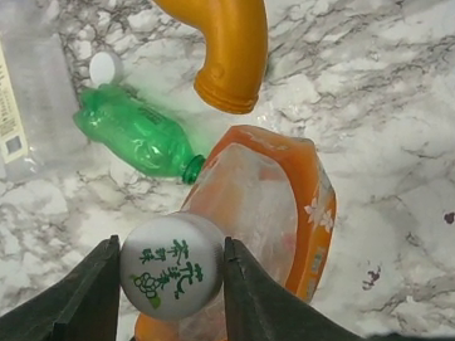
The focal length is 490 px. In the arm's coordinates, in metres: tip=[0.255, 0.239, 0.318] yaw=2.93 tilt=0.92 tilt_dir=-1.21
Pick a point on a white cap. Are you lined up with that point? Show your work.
White cap: at (172, 262)
Where the gripper would land if lowered vertically: (175, 254)
Error right in the picture ~ 0.007 m
Error up in the picture ~ 0.001 m
Picture right, in the arm's axes = (cos(yaw), sin(yaw)) = (cos(2.93), sin(2.93)) = (-0.978, 0.210)
Picture up, in the arm's axes = (-sin(yaw), cos(yaw)) = (-0.210, -0.978)
Move = error right * picture right + error up * picture up = 0.007 * (-0.978, 0.210) + 0.001 * (-0.210, -0.978) = (-0.007, 0.000) m
Goal = tip + move = (0.255, 0.239) + (-0.007, 0.000) = (0.248, 0.239) m
Distance to move = sqrt((-0.007)**2 + 0.000**2) = 0.007 m
Lined up (within 0.02 m)? 0.007 < 0.02, so yes
